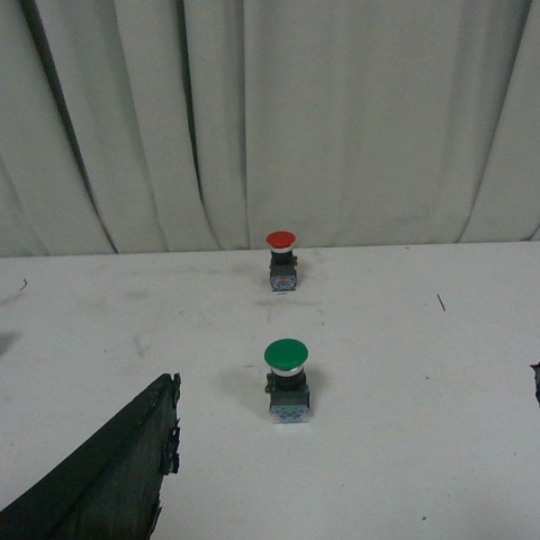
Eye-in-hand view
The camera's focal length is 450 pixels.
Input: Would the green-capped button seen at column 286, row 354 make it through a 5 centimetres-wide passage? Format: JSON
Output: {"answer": true}
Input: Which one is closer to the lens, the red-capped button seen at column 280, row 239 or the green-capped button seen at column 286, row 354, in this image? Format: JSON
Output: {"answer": "green-capped button"}
